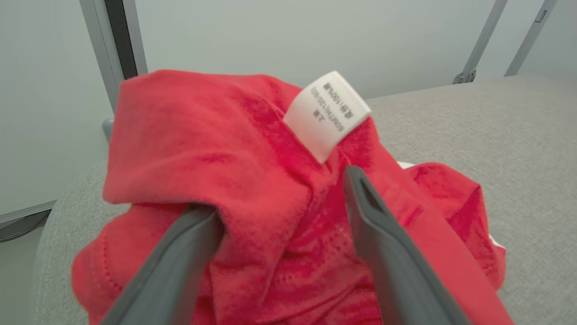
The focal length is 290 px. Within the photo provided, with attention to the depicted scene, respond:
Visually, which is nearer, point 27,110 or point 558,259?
point 558,259

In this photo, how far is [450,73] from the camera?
97.1cm

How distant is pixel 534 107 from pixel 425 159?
0.295 m

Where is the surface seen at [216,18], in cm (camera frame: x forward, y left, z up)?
(50.3, 13.0, 26.0)

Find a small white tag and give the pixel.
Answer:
[327, 113]

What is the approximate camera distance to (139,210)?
0.326ft

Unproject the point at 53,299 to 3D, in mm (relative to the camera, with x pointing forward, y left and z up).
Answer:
(184, 157, -91)

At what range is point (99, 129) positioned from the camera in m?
0.524

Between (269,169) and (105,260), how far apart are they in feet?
0.203

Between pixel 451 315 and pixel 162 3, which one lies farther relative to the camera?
pixel 162 3

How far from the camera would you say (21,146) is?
18.58 inches

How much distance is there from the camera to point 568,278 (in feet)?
0.642

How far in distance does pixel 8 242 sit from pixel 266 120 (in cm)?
75.3

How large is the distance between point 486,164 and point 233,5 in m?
0.470

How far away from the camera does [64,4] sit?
1.280 feet

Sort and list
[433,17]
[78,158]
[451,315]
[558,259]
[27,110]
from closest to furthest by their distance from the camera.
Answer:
[451,315]
[558,259]
[27,110]
[78,158]
[433,17]

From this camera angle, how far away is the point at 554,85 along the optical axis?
55.6 centimetres

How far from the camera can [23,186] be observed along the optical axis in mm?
514
